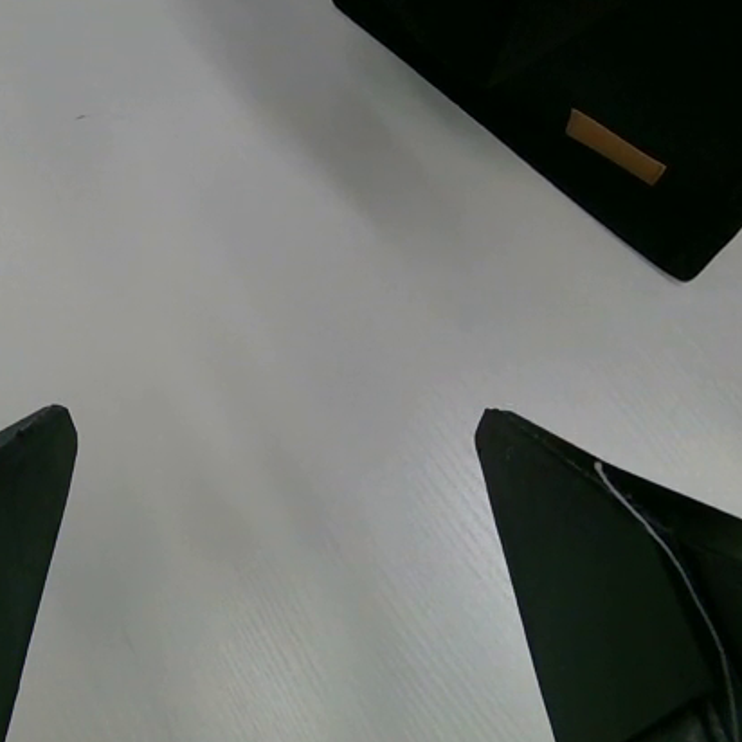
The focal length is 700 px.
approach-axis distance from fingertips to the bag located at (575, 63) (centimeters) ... 22.5
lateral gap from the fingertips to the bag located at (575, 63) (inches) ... right 5.2
